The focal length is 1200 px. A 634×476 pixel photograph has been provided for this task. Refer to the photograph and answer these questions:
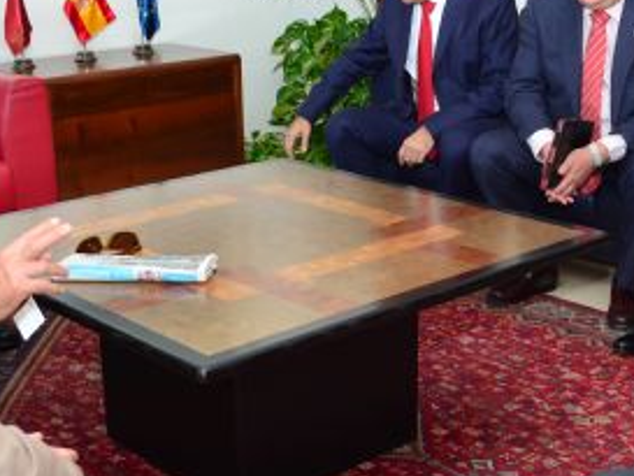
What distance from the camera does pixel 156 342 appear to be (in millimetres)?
2079

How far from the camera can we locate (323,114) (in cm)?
465

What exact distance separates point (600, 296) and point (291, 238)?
1506 mm

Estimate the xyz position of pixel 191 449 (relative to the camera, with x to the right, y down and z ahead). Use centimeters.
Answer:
(-27, 45, 257)

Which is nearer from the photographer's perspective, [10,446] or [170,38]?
[10,446]

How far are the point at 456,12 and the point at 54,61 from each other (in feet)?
5.18

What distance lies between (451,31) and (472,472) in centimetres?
184

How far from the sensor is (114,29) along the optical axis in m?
4.95

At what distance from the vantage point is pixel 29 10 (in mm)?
4691

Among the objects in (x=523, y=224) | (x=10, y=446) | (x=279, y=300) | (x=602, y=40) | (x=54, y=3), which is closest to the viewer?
(x=10, y=446)

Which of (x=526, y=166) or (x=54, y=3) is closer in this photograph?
(x=526, y=166)

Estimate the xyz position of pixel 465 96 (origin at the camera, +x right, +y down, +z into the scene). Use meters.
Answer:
(0.50, -0.48, 4.07)

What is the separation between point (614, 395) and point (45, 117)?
206 cm

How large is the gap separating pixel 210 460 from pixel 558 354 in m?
1.22

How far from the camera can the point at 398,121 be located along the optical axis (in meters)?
4.21

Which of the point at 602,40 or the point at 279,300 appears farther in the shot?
the point at 602,40

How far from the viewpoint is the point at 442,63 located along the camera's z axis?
409 centimetres

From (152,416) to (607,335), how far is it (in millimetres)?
1447

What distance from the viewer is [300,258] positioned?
99.4 inches

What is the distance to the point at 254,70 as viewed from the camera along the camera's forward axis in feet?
18.1

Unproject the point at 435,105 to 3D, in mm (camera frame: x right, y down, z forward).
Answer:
(411, -459, 4173)

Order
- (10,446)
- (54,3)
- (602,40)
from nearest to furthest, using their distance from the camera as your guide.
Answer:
(10,446)
(602,40)
(54,3)

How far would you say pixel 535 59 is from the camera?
3865 millimetres
